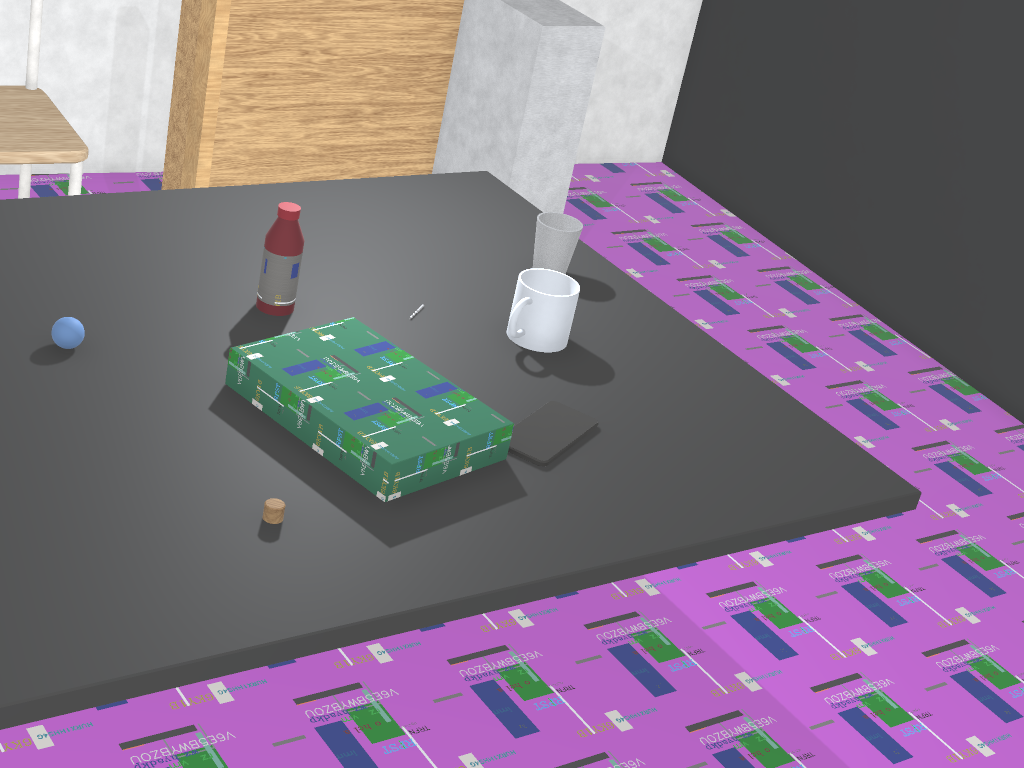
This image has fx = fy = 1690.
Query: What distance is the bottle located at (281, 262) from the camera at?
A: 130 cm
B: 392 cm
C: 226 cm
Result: C
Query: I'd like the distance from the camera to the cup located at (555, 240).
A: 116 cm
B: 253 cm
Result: B
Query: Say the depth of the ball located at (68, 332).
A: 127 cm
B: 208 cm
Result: B
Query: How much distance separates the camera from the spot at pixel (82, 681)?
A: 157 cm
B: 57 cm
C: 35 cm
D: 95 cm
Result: A
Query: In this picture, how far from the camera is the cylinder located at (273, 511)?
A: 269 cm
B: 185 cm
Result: B
